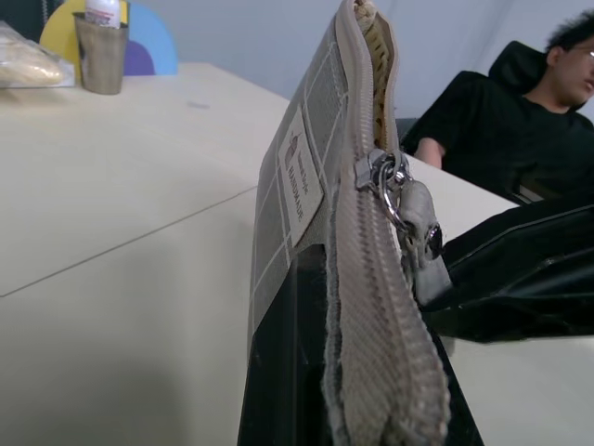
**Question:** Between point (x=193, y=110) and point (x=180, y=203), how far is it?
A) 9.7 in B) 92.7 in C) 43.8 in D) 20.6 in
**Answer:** A)

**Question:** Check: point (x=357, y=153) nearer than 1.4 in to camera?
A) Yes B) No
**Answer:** B)

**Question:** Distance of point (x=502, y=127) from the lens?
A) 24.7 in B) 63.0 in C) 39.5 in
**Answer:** C)

